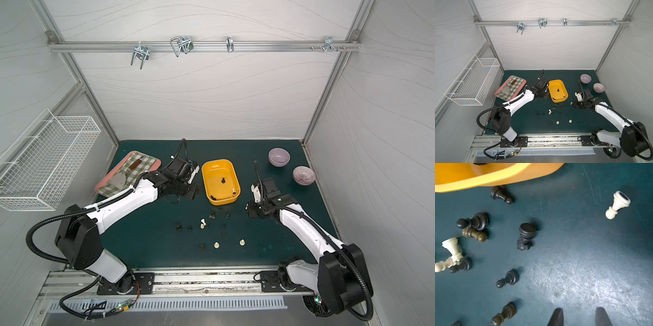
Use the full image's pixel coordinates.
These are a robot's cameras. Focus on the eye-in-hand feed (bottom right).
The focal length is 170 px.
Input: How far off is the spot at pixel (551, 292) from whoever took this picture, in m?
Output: 0.202 m.
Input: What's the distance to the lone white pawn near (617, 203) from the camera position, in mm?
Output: 141 mm.
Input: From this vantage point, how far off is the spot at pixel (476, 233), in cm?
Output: 22.8 cm.
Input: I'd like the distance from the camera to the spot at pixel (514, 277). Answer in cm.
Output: 21.8 cm.
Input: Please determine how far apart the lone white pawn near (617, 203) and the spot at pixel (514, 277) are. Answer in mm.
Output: 143 mm.
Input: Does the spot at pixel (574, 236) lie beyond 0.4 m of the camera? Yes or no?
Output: No.
